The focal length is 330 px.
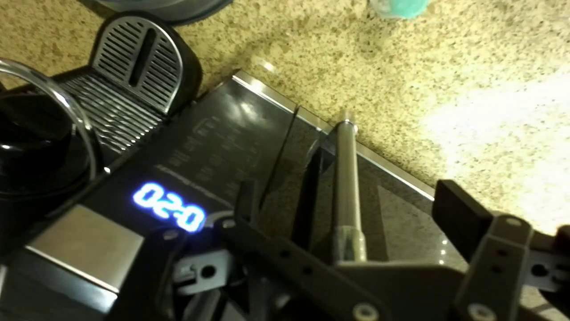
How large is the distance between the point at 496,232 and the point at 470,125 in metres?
0.291

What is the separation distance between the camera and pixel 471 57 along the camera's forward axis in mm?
330

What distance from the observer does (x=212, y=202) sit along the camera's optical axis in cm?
18.2

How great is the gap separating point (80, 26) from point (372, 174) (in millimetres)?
368

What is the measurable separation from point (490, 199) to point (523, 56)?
0.170 meters

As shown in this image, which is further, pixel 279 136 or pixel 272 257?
pixel 279 136

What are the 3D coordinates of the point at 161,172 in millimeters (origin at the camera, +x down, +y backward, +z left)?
(6, -179, 69)

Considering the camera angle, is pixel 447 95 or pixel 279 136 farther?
pixel 447 95

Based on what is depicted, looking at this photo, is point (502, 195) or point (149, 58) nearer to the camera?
point (149, 58)

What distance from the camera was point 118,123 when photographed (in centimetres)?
31.2

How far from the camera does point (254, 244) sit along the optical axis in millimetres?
99

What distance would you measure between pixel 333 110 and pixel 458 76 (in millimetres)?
134

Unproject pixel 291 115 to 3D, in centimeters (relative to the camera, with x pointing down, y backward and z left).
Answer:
(-4.6, -32.8, -0.4)

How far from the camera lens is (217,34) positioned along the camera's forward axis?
0.357 metres

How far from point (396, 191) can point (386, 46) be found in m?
0.149

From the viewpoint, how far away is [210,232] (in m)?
0.114

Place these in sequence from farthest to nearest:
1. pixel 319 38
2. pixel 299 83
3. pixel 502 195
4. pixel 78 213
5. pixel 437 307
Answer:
pixel 502 195, pixel 299 83, pixel 319 38, pixel 78 213, pixel 437 307

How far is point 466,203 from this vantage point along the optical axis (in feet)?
0.440

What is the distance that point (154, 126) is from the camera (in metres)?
0.336

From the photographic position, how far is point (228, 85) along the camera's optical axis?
0.307 meters

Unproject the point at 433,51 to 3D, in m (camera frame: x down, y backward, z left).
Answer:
(-0.112, -0.333, -0.150)

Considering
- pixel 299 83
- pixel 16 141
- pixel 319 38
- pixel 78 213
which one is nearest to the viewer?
pixel 78 213

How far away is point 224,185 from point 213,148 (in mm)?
34
